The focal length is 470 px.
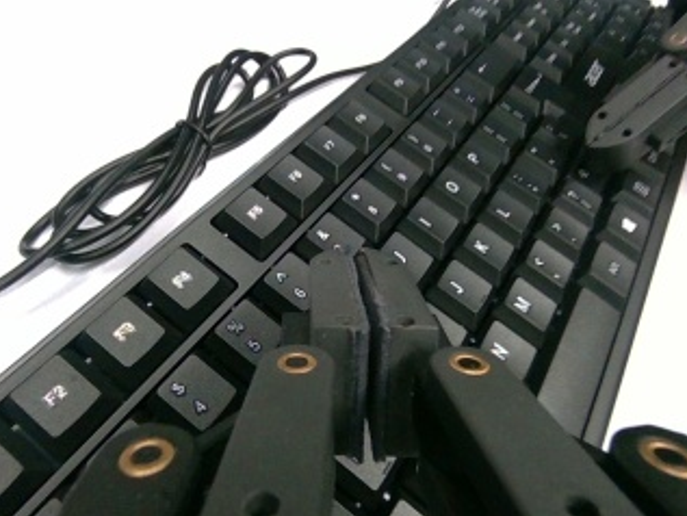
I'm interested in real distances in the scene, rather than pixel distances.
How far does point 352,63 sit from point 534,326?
0.14 meters

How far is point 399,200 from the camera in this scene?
0.507ft

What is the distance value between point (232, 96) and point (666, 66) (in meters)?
0.16

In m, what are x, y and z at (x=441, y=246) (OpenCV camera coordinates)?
(0.030, -0.004, 0.147)

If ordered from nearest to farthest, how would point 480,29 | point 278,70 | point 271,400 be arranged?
1. point 271,400
2. point 278,70
3. point 480,29

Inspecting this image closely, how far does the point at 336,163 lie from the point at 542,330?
0.08 m

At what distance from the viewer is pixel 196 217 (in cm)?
13.1

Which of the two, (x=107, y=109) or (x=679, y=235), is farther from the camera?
(x=679, y=235)

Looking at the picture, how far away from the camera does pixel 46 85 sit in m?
0.17

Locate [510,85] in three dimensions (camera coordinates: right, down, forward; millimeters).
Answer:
(72, -75, 208)

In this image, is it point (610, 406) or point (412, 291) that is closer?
point (412, 291)

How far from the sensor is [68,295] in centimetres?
12.9

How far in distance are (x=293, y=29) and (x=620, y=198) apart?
0.16 metres

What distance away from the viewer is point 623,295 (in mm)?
158

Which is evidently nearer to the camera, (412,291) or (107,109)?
(412,291)

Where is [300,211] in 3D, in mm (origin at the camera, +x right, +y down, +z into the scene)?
(-13, -14, 140)

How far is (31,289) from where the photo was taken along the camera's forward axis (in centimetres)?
12.7

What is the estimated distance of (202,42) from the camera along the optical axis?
20.1cm

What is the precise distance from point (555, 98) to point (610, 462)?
0.608 ft

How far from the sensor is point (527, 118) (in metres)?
0.19

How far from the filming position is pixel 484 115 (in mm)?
192

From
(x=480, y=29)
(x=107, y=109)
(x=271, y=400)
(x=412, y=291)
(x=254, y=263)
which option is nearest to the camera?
(x=271, y=400)

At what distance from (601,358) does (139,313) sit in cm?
13.1
